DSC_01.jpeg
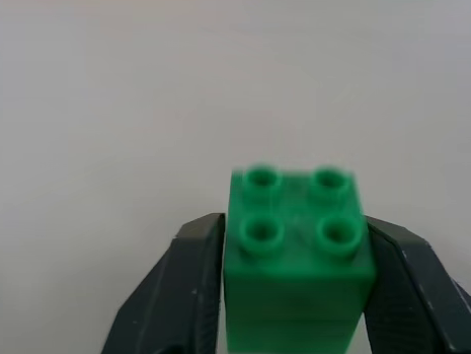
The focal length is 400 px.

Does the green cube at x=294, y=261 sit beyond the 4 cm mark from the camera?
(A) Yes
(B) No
(A)
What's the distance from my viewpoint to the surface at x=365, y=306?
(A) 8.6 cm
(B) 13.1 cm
(A)
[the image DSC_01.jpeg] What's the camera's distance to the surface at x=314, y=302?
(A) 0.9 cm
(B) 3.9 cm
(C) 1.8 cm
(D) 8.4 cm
(D)
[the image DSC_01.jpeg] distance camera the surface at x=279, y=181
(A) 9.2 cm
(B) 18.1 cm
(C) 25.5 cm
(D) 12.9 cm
(A)
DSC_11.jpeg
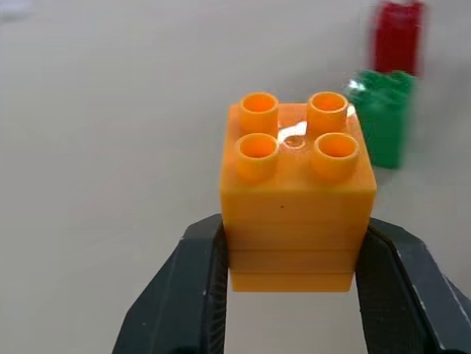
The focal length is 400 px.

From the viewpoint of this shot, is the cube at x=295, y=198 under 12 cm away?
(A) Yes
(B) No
(A)
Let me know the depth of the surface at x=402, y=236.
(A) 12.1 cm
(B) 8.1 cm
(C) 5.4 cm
(B)
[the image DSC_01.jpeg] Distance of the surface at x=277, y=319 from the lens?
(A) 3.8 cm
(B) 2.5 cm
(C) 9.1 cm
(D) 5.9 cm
(C)
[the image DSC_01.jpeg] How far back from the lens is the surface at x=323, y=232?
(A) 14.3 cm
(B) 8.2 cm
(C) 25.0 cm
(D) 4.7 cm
(B)
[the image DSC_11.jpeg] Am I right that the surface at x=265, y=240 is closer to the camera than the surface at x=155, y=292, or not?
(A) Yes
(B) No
(B)
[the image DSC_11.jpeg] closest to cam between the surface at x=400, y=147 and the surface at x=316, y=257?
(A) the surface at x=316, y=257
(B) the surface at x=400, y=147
(A)
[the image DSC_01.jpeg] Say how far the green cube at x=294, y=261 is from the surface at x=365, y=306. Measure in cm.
2.2 cm
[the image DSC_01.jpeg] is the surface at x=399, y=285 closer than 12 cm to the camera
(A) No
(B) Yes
(B)
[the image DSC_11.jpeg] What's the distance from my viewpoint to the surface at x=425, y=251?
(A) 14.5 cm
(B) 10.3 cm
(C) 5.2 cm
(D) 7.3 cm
(D)
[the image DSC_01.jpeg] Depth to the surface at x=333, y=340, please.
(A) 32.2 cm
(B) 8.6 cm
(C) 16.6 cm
(B)
